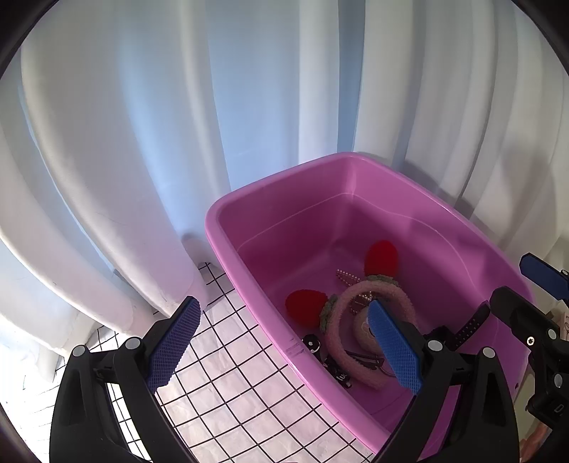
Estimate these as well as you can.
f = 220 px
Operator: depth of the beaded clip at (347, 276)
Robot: 34.0 cm.
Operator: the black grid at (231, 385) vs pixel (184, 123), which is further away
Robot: The black grid at (231, 385).
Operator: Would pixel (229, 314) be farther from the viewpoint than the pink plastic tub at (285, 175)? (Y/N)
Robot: Y.
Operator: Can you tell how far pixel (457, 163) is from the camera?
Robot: 23.0 cm.
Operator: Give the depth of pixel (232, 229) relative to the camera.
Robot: 23.0 cm.
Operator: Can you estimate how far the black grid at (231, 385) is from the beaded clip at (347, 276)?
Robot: 24.2 cm.
